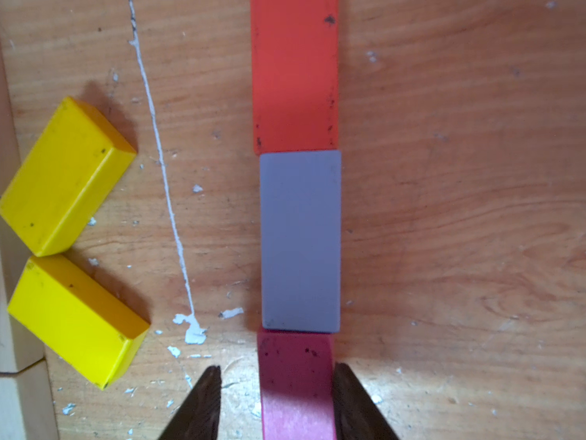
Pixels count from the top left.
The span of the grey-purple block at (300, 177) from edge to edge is 0.028 m.
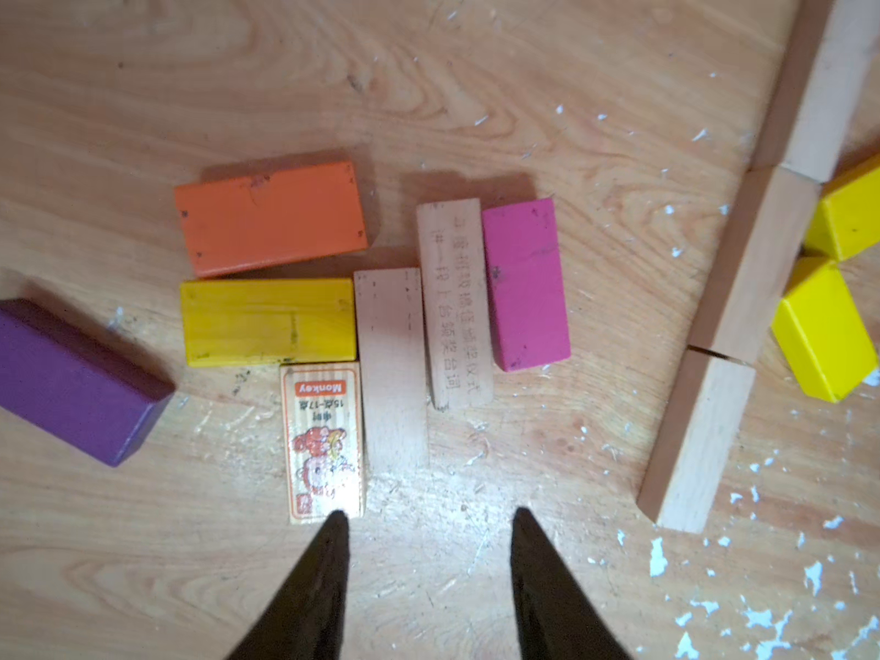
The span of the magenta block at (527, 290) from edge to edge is 0.029 m.
